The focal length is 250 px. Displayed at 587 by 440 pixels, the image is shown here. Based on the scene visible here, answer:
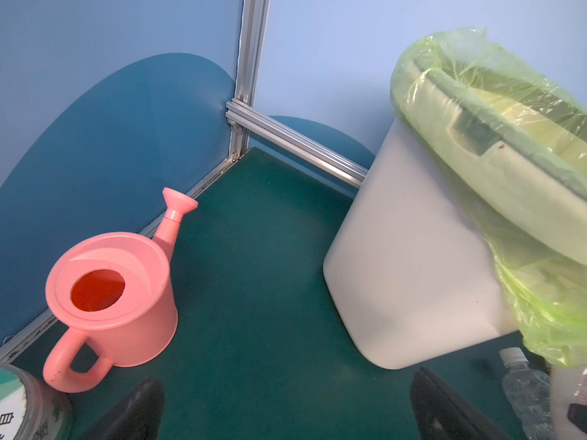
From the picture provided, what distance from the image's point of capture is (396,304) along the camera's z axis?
26.2cm

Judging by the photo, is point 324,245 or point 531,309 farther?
point 324,245

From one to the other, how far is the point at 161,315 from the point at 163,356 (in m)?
0.081

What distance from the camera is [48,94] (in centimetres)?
22.4

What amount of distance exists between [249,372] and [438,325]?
0.220m

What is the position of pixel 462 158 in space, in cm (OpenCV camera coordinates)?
(11.1, -3.7, 17.0)

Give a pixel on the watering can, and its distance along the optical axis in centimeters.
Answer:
(134, 327), 20.7 centimeters

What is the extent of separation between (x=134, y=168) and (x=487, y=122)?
390mm

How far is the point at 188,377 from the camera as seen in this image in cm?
27.2

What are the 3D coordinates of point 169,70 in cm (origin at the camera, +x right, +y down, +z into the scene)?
(-16.9, -18.7, 34.0)

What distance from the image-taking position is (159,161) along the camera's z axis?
1.261 feet

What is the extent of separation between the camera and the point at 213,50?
404 mm

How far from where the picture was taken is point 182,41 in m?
0.341

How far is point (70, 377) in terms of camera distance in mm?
195

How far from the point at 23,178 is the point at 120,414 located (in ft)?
0.903

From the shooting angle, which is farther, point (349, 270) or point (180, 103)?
point (180, 103)

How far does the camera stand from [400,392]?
33.7 cm

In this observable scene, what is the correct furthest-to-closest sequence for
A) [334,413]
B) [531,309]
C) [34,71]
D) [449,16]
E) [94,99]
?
[449,16] → [334,413] → [94,99] → [34,71] → [531,309]
